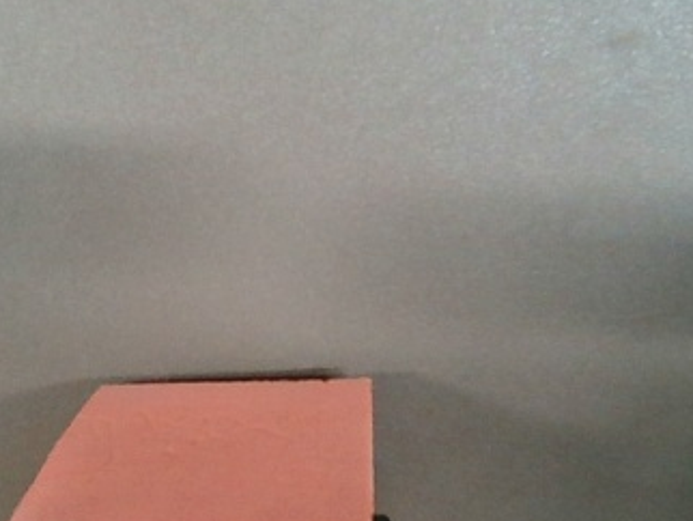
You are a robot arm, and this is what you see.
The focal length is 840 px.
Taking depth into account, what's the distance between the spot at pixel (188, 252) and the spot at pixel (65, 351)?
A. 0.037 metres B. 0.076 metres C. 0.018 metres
A
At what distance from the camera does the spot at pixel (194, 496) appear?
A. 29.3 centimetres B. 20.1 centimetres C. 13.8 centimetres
C
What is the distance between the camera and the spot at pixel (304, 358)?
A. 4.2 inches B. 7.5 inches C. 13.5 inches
B
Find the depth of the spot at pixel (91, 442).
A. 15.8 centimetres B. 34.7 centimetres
A
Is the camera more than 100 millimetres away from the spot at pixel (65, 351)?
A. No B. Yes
B
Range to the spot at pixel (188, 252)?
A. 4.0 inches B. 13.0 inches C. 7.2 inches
C
